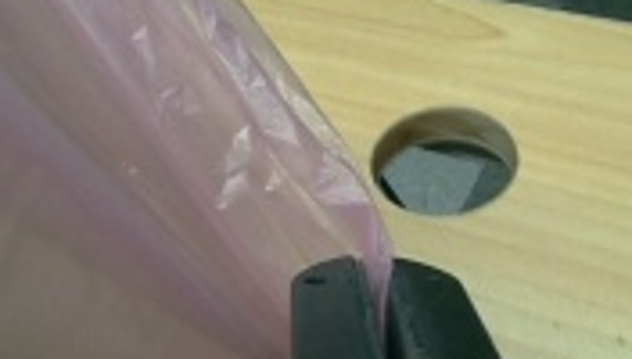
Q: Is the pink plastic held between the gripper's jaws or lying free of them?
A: It is held between the gripper's jaws.
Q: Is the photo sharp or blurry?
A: Somewhat blurry
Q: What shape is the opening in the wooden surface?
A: Round
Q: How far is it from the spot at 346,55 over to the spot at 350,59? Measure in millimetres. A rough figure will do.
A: Straight line: 3mm.
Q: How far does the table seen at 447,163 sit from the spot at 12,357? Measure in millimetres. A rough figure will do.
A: Estimated: 158mm.
